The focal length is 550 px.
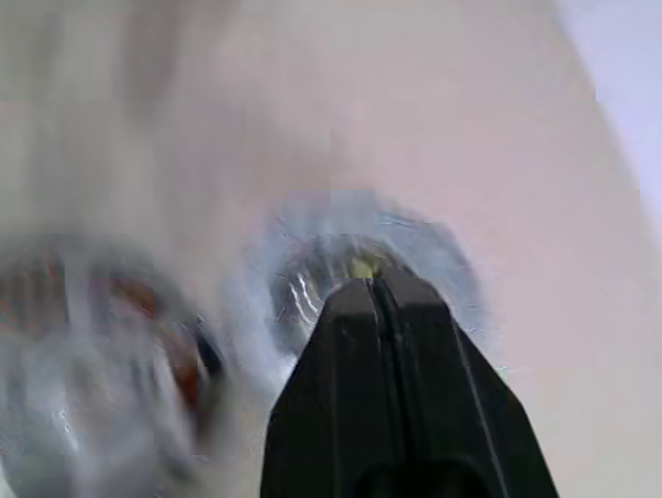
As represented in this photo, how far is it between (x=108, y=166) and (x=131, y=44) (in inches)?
2.79

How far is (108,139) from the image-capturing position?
8.85 inches

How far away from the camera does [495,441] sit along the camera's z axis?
2.39 inches

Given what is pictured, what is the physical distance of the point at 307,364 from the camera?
7.2cm

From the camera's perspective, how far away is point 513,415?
6.4cm

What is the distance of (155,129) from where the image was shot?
0.24 meters

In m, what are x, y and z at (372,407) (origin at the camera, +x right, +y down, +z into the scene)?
(0.005, 0.018, 0.063)

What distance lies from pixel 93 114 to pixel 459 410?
0.21 meters

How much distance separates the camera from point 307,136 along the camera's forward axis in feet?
0.92

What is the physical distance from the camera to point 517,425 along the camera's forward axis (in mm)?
63

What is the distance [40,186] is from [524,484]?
196 millimetres

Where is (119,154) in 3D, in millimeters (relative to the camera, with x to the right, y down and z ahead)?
(-88, -39, 225)

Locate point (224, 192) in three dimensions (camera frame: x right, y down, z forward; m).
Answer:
(-0.047, -0.025, 0.243)

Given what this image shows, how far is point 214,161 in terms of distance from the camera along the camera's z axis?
0.25m

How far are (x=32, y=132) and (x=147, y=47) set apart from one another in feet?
0.25

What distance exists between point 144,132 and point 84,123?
25 mm

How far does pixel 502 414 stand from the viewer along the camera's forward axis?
64 millimetres
